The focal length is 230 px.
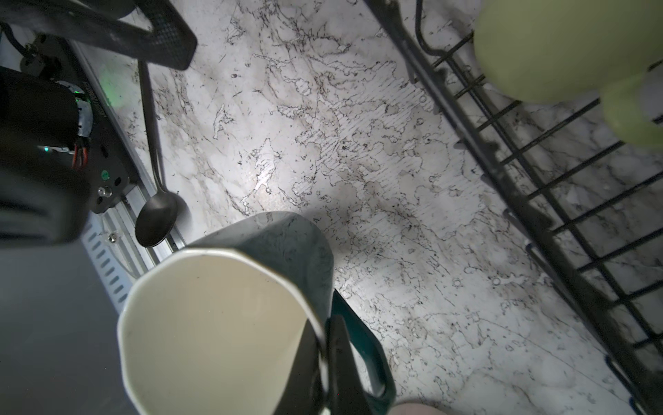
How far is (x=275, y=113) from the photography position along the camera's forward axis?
0.214 meters

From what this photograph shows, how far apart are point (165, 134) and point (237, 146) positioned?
3.40 inches

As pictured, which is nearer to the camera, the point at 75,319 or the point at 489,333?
the point at 489,333

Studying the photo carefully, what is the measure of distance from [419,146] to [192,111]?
0.718 ft

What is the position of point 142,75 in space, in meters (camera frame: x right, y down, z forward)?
(-0.191, -0.124, 0.246)

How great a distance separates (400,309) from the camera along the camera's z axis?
0.195 m

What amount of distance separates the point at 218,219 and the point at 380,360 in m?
0.188

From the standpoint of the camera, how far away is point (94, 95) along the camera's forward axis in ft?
0.853

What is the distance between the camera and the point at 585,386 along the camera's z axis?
166 mm

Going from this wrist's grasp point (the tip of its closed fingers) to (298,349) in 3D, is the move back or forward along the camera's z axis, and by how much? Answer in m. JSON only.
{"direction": "back", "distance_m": 0.021}

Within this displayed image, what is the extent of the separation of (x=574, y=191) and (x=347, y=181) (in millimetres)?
160

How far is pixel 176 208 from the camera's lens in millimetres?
243

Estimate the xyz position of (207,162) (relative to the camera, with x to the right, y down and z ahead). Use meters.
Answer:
(-0.116, -0.036, 0.233)

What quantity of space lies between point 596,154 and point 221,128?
0.968 ft

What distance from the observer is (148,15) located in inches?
3.41

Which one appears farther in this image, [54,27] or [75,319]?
[75,319]

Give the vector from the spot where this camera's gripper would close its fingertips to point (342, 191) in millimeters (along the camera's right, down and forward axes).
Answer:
(17, -59, 107)

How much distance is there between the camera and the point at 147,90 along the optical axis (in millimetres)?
246

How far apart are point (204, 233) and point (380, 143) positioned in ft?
0.625

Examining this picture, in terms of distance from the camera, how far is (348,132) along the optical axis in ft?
0.652

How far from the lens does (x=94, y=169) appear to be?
25.5cm

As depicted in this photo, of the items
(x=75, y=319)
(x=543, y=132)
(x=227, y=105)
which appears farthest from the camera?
(x=75, y=319)

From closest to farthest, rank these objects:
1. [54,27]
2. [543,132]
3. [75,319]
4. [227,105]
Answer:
1. [54,27]
2. [543,132]
3. [227,105]
4. [75,319]

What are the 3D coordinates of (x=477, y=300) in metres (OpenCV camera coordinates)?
(0.120, 0.072, 0.180)

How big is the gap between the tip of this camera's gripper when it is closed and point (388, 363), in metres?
0.142

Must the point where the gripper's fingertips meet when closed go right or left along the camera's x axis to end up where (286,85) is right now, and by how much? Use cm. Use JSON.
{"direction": "left", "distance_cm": 3.4}

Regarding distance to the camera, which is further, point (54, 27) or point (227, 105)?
point (227, 105)
